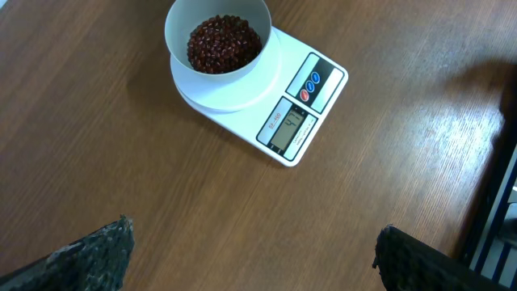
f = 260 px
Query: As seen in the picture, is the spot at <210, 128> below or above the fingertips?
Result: Above.
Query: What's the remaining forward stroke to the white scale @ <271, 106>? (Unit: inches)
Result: 10
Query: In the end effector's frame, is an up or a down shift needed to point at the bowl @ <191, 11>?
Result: up
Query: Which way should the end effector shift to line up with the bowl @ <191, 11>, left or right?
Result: left
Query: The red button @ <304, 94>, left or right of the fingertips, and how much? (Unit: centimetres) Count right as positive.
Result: +6
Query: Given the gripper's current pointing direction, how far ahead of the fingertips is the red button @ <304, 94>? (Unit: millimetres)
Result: 268
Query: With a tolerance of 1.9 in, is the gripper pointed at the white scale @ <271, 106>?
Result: Yep.
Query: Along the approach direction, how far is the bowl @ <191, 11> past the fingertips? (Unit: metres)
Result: 0.29
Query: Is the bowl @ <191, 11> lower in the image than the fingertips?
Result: Nope.
